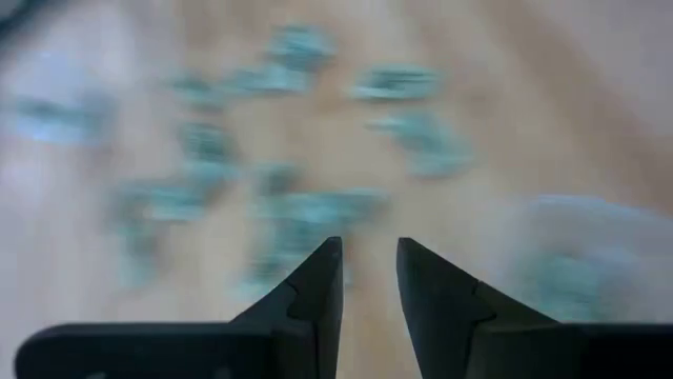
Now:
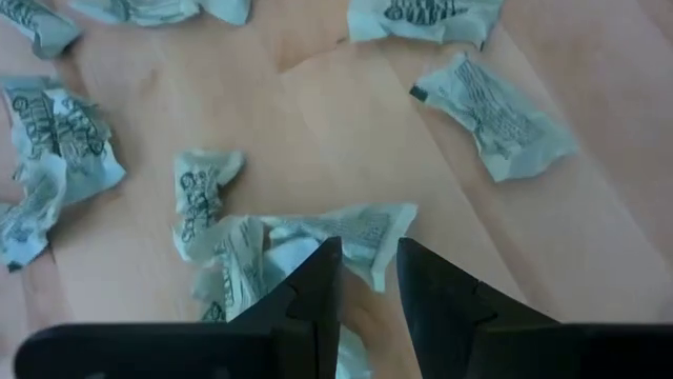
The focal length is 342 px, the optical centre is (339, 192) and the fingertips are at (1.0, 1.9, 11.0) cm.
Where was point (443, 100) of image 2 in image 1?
[396, 131]
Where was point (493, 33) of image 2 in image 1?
[431, 92]
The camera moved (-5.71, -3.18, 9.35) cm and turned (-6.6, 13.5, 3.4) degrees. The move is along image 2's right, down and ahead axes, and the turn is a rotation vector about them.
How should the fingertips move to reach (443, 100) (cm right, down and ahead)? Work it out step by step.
In image 1: (396, 131)
Lens distortion: small
With the camera's turn undone = (396, 131) rotated by (6.6, -13.5, -3.4) degrees = (310, 89)
Parallax in x = 310 - 443 = -133 px
Pixels from centre = 310 - 339 = -29 px
Depth = (focal length × move right - pixels from centre × move ahead) / parallax = (342 × (-5.71) - (-29) × 9.35) / (-133) = (-1952.82 - (-271.15)) / (-133) = -1681.67 / (-133) = 12.6 cm
Right of the camera = (x - centre x) × depth / focal length = (443 - 339) × 12.6 / 342 = 3.8 cm
Down from the camera = (y - centre y) × depth / focal length = (100 - 192) × 12.6 / 342 = -3.4 cm
From the fingertips = (right, down, depth) - fingertips = (3.8, -3.4, 12.6) - (1.0, 1.9, 11.0) = (2.8, -5.3, 1.6) cm
If I closed now, would that point be between the fingertips? no
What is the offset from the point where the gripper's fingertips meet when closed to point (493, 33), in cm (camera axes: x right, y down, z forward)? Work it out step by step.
In image 1: (431, 92)
Lens distortion: small
With the camera's turn undone = (431, 92) rotated by (6.6, -13.5, -3.4) degrees = (343, 49)
Parallax in x = 343 - 493 = -150 px
Pixels from centre = 343 - 339 = 4 px
Depth = (focal length × move right - pixels from centre × move ahead) / parallax = (342 × (-5.71) - 4 × 9.35) / (-150) = (-1952.82 - 37.4) / (-150) = -1990.22 / (-150) = 13.3 cm
Right of the camera ≈ 6.1 cm
Down from the camera ≈ -6.3 cm
From the fingertips = (right, down, depth) - fingertips = (6.1, -6.3, 13.3) - (1.0, 1.9, 11.0) = (5.1, -8.2, 2.3) cm
If I closed now, would that point be between the fingertips? no
